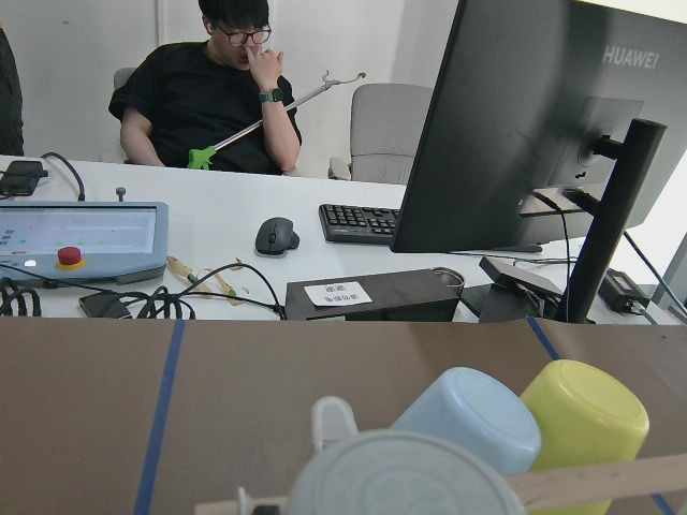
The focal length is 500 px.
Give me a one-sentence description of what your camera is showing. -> A brown surface with blue lines holds a light blue cup and a yellow cup near a rounded pale object, and behind it is a white desk with a monitor, keyboard, mouse and control tablet, where a person in a black shirt sits holding a green-handled grabber tool.
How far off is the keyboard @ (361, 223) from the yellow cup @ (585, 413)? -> approx. 74.2cm
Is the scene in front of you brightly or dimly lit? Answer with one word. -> Brightly
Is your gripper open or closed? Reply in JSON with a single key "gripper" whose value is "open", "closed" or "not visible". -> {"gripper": "not visible"}
